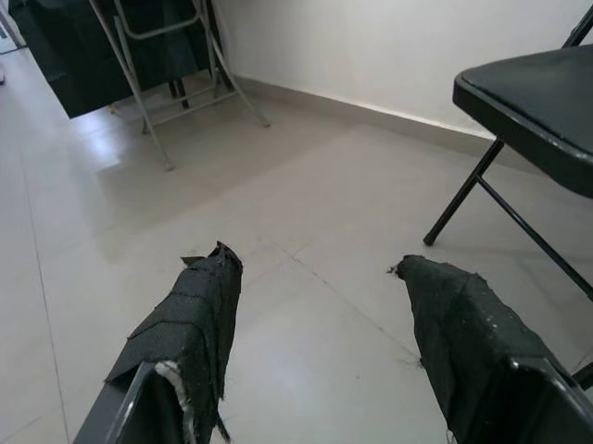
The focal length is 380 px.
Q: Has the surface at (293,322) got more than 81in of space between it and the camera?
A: No
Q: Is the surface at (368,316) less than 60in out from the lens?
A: Yes
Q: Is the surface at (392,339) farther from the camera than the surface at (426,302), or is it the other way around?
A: Farther: the surface at (392,339)
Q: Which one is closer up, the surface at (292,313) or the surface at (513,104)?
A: It looks like the surface at (513,104) is nearer.
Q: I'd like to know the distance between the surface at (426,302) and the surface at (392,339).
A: 28.3in
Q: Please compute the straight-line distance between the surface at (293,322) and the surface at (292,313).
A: Best guess: 1.0in.
